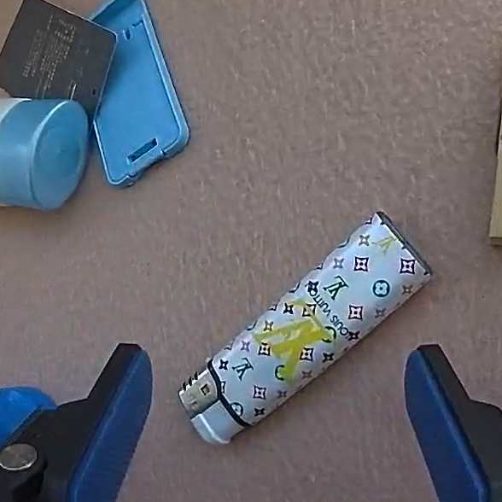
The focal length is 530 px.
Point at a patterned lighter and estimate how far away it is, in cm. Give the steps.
Pixel: (307, 329)
Edge pixels: (276, 305), (329, 367)
Apparent span = sqrt((329 - 276)^2 + (367 - 305)^2) = 82 px
True span ≈ 2.1 cm
Distance = focal length * true span / apparent span = 530 * 2.1 / 82 = 13.6 cm
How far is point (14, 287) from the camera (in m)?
0.203
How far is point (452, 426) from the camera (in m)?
0.085
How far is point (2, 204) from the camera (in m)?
0.188
